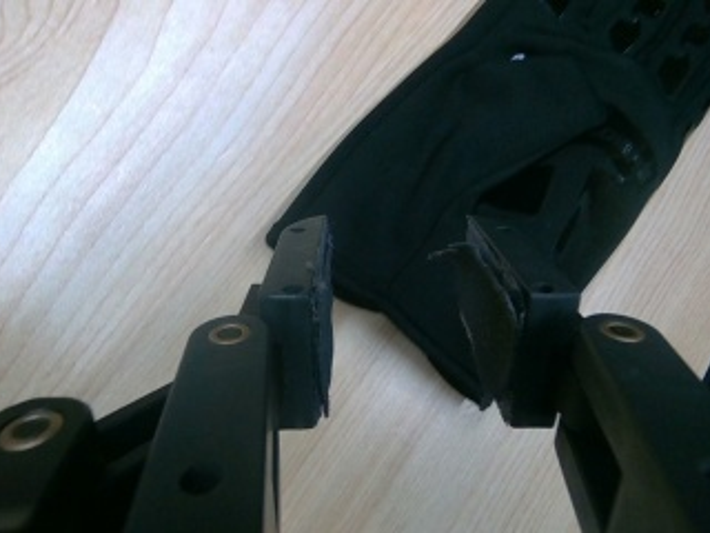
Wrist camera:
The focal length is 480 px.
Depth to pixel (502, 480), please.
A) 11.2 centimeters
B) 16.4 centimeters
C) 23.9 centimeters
B

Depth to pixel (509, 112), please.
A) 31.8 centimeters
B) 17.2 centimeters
B

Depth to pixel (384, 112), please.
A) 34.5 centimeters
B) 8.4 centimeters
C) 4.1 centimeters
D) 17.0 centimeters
D

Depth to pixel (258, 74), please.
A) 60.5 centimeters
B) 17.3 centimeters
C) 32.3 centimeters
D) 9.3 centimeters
B

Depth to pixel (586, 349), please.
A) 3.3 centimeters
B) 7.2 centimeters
B

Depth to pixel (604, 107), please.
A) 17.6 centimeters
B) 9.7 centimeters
A

